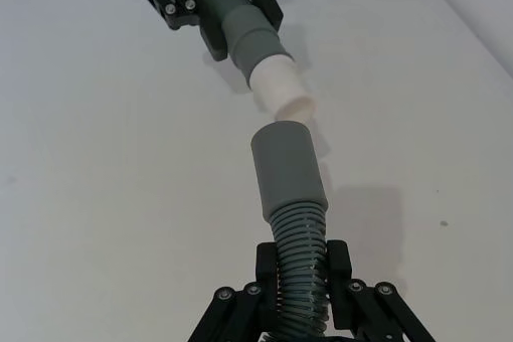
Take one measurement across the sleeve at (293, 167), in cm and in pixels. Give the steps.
Real size ≈ 2.7 cm
Edges: (256, 176), (316, 162)
Size in pixels = sqrt((316 - 256)^2 + (176 - 162)^2) = 62 px
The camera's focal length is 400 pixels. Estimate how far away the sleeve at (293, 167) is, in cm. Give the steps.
Depth = focal length * real size / size in pixels = 400 * 2.7 / 62 = 17.4 cm
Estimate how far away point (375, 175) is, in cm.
29.9
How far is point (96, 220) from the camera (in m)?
0.28
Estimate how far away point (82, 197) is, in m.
0.29
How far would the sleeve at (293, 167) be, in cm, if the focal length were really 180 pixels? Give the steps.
Depth = focal length * real size / size in pixels = 180 * 2.7 / 62 = 7.8 cm
